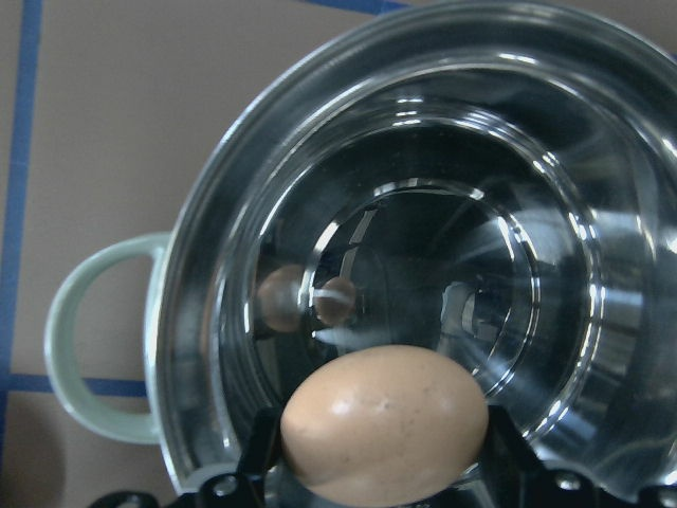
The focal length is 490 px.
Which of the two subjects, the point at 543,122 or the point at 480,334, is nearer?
the point at 543,122

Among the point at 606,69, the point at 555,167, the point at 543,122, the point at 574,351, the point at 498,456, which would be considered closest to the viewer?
the point at 498,456

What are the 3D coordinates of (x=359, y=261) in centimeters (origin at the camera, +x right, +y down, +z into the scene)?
(0.9, 0.5, 26.8)

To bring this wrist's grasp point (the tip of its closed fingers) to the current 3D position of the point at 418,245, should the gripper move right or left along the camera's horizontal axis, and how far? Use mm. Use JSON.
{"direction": "right", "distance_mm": 30}

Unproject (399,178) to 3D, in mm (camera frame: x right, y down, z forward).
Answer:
(30, -40, 261)

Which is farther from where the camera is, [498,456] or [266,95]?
[266,95]

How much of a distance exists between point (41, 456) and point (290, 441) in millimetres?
218

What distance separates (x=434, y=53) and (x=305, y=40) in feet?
0.425

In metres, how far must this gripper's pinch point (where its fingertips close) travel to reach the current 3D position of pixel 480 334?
0.137

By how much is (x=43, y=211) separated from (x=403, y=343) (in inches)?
8.41

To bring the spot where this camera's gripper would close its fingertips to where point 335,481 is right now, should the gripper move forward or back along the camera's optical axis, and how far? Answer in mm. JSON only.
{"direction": "back", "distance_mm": 25}

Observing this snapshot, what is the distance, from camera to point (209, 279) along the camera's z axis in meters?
0.168

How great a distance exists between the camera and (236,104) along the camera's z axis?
28.3 cm

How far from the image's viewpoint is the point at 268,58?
284 millimetres

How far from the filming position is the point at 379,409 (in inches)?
5.39

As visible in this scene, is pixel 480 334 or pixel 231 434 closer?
pixel 231 434

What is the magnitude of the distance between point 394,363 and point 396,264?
0.417 feet

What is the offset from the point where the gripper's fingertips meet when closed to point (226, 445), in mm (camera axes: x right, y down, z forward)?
(-52, 8, 10)

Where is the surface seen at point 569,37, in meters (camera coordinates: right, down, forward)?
(0.085, -0.081, 0.182)

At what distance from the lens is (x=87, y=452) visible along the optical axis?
11.13 inches

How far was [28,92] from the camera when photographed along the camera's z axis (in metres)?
0.267

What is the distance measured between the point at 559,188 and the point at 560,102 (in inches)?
2.34

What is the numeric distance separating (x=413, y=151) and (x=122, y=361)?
20.2 cm

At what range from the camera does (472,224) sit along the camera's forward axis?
0.272 metres

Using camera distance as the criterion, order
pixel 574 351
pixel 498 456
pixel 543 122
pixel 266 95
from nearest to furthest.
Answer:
1. pixel 498 456
2. pixel 266 95
3. pixel 543 122
4. pixel 574 351

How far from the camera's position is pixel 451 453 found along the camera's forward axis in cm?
13.6

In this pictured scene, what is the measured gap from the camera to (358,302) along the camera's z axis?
0.271m
